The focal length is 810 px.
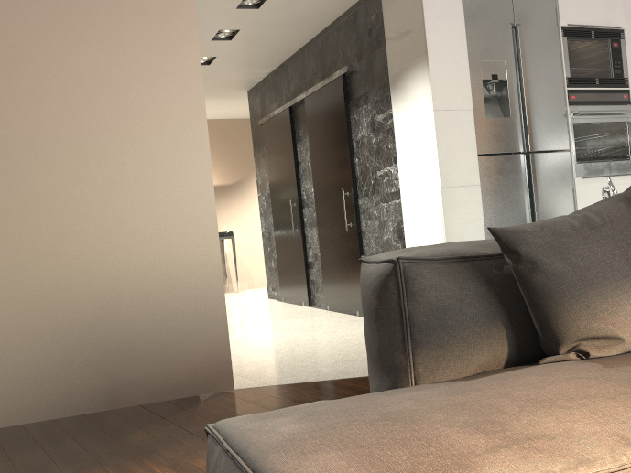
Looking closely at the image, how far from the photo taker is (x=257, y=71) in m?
8.60

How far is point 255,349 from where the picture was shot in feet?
17.9

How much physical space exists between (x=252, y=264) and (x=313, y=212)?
166 inches

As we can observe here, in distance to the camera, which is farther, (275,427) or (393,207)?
(393,207)

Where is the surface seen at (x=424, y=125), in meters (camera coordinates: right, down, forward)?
(0.73, -0.74, 5.39)

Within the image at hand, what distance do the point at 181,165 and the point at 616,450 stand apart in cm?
314

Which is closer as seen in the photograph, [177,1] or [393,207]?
[177,1]

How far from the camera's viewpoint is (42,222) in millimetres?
3825

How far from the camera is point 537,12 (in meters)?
5.71

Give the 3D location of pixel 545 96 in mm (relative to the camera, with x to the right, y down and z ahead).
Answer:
(1650, -1005, 5713)

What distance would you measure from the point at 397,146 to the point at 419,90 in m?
0.55

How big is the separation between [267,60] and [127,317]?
472 centimetres

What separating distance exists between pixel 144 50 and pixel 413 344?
265 cm

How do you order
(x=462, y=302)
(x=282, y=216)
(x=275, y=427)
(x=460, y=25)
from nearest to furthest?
(x=275, y=427) < (x=462, y=302) < (x=460, y=25) < (x=282, y=216)

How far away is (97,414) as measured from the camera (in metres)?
3.81

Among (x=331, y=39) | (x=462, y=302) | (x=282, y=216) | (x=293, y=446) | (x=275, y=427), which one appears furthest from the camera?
(x=282, y=216)

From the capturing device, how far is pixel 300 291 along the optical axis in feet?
27.2

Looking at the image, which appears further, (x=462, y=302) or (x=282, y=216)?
(x=282, y=216)

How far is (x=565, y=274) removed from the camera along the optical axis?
68.7 inches

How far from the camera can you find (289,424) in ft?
4.89

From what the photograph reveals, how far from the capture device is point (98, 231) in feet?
12.8

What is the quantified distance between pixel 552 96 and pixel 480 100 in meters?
0.66

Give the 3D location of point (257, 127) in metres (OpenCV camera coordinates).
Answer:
(-0.67, -1.27, 9.42)
